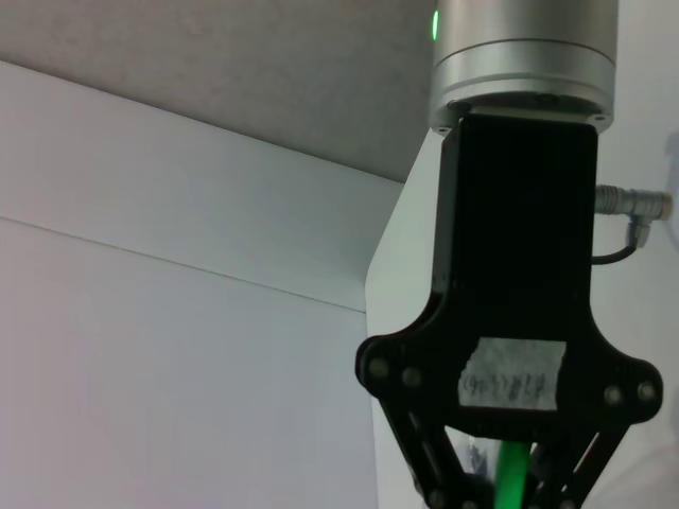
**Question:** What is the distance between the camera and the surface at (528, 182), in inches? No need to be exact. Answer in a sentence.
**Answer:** The estimated depth of the surface at (528, 182) from the camera is 6 in.

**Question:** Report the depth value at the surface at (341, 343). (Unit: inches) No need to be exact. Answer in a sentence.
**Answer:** Looking through the camera, the surface at (341, 343) is about 30 in away.

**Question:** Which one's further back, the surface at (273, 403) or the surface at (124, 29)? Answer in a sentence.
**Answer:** Of the surface at (273, 403) and the surface at (124, 29), the one farther from the camera is the surface at (124, 29).

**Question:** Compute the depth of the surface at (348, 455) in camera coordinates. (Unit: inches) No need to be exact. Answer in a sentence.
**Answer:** The range from the camera to the surface at (348, 455) is 25 in.

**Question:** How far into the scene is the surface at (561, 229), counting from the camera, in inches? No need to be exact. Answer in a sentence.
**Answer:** Relative to the camera, the surface at (561, 229) sits at a depth of 5 in.

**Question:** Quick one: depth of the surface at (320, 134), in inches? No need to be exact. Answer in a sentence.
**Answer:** The depth of the surface at (320, 134) is 44 in.

